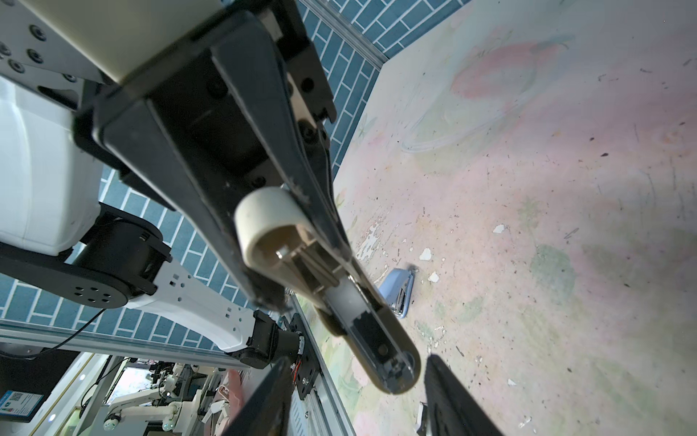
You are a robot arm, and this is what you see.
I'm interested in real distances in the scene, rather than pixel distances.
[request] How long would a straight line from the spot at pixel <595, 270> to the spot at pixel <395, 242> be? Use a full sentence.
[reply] The straight-line distance between the spot at pixel <595, 270> and the spot at pixel <395, 242> is 25cm.
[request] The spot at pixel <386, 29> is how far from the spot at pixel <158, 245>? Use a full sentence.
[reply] The estimated distance from the spot at pixel <386, 29> to the spot at pixel <158, 245> is 74cm.
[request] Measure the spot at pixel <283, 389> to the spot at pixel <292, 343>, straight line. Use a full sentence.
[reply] The Euclidean distance from the spot at pixel <283, 389> to the spot at pixel <292, 343> measures 47cm.
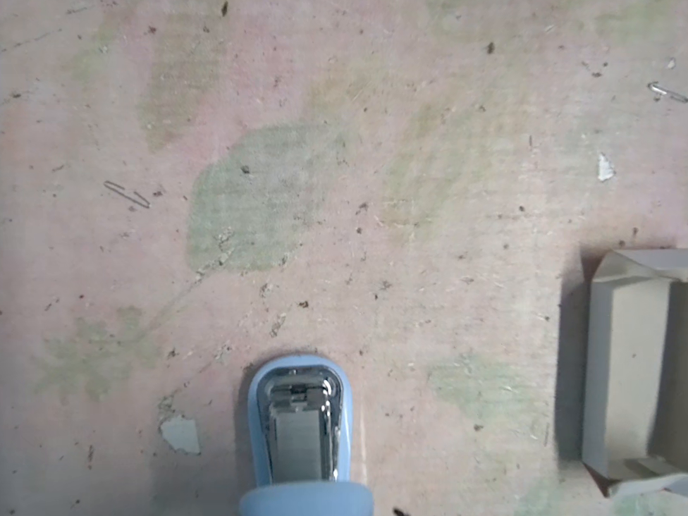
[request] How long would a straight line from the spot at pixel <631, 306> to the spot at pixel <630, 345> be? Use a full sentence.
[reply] The straight-line distance between the spot at pixel <631, 306> and the spot at pixel <630, 345> is 1cm.
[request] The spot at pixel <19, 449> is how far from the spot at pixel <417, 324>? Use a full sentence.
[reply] The estimated distance from the spot at pixel <19, 449> to the spot at pixel <417, 324> is 12cm.
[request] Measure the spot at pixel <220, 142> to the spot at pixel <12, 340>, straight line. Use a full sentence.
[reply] The Euclidean distance from the spot at pixel <220, 142> to the spot at pixel <12, 340> measures 7cm.
